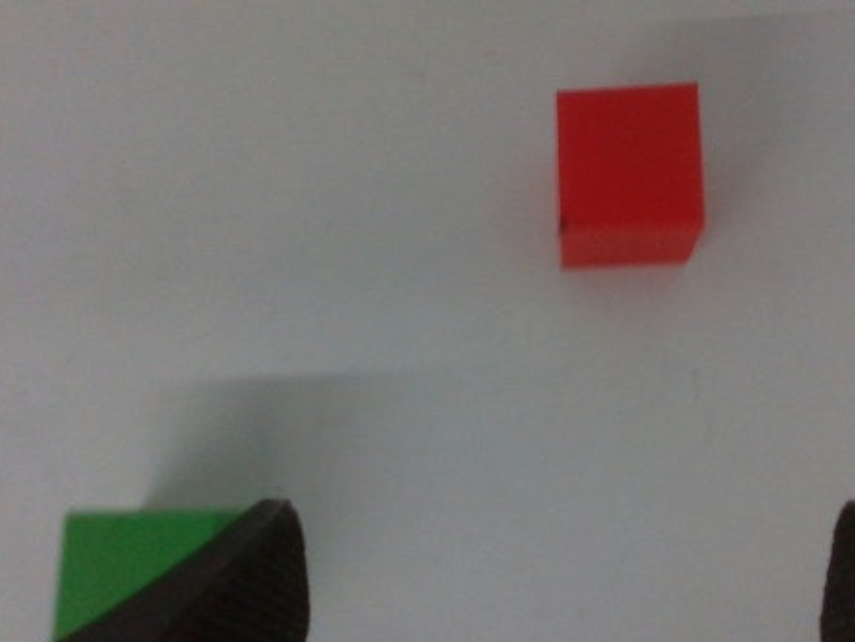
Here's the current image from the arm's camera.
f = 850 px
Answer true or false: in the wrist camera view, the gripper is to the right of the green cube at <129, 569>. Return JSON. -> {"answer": "true"}
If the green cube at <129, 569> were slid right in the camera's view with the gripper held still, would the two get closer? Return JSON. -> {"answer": "yes"}
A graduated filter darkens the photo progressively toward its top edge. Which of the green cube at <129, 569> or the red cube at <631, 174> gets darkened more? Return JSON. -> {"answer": "the red cube"}
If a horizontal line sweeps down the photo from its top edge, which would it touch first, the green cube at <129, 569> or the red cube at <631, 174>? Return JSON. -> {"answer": "the red cube"}
